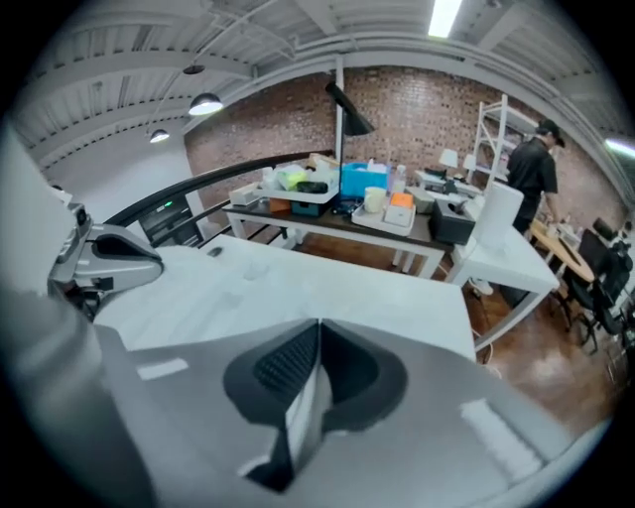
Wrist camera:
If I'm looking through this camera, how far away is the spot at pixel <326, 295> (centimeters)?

29.7 centimeters

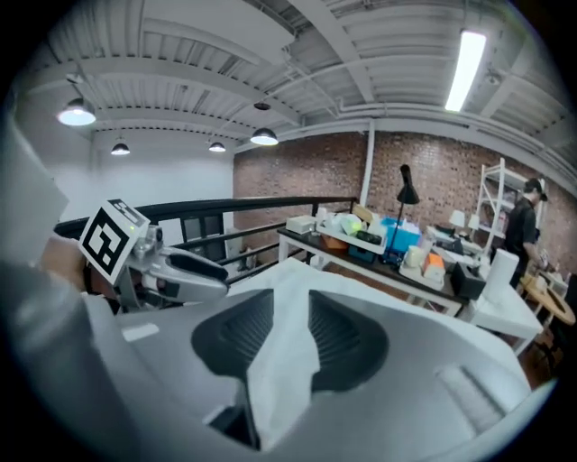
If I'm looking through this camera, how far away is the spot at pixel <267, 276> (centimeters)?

47.2 centimeters

